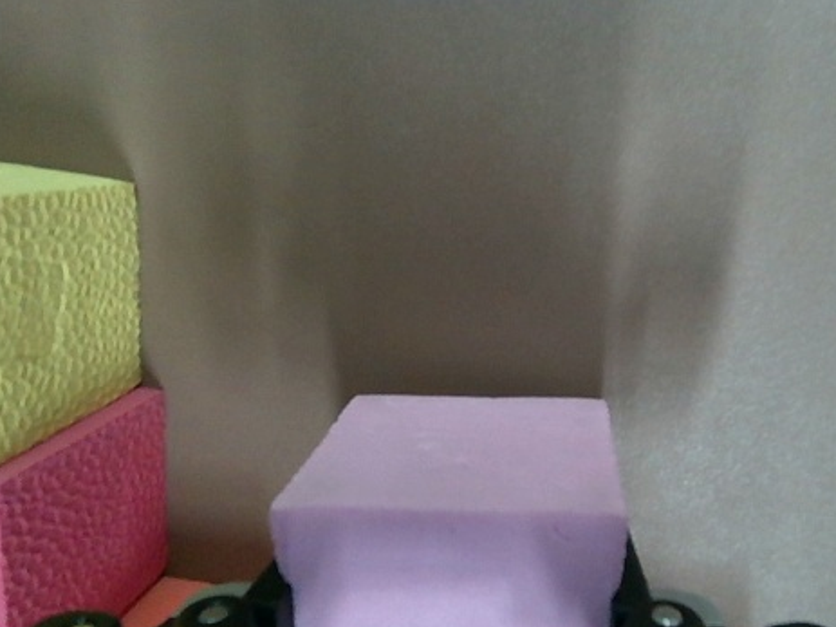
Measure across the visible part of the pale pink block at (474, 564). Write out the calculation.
Real size ≈ 6.0 cm
Edges: (280, 564), (622, 564)
Size in the image = 622 - 280 = 342 px
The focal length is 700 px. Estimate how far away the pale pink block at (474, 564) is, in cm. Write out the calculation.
Depth = focal length * real size / size in the image = 700 * 6.0 / 342 = 12.3 cm
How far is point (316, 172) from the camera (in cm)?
17.8
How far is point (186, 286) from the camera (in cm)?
19.0
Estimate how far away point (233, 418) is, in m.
0.198
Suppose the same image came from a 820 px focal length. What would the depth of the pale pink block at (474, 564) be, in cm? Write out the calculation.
Depth = focal length * real size / size in the image = 820 * 6.0 / 342 = 14.4 cm
